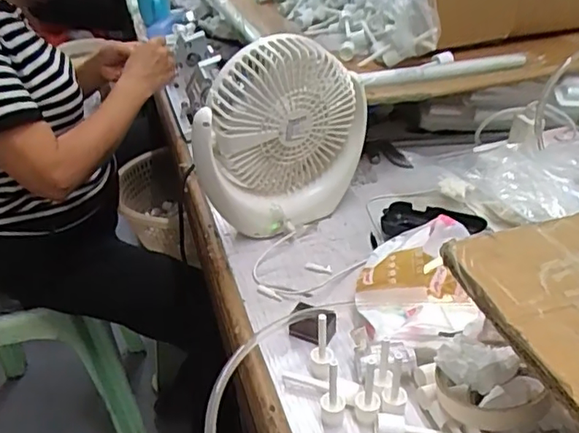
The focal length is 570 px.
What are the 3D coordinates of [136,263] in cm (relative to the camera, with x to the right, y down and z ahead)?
(-26.3, 8.1, 97.3)

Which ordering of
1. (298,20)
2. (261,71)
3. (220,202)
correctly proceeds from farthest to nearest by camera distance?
1. (298,20)
2. (220,202)
3. (261,71)

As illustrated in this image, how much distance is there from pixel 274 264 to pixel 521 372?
272mm

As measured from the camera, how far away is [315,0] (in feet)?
3.221

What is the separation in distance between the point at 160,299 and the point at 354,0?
22.94 inches

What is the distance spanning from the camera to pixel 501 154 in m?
0.659

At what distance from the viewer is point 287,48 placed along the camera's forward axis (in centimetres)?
58.3

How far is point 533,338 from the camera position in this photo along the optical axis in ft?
1.086

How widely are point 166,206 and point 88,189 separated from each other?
1.008 ft

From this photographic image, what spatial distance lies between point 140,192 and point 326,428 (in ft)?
2.861

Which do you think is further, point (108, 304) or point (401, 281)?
point (108, 304)

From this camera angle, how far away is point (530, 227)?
1.372ft

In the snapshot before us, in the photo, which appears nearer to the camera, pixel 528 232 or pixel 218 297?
pixel 528 232

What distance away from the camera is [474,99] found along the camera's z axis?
864mm

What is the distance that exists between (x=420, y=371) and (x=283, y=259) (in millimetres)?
209

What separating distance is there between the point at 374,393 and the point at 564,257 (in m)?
0.173

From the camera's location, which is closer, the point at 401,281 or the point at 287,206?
the point at 401,281

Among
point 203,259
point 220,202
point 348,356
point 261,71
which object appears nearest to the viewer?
point 348,356

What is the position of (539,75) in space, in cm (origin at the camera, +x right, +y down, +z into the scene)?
(34.2, -19.4, 79.1)

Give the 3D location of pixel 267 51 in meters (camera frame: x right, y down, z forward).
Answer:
(-0.022, -0.169, 0.582)

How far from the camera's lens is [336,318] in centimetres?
53.4

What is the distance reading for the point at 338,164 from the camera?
673 millimetres

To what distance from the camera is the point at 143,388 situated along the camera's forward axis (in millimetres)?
1406
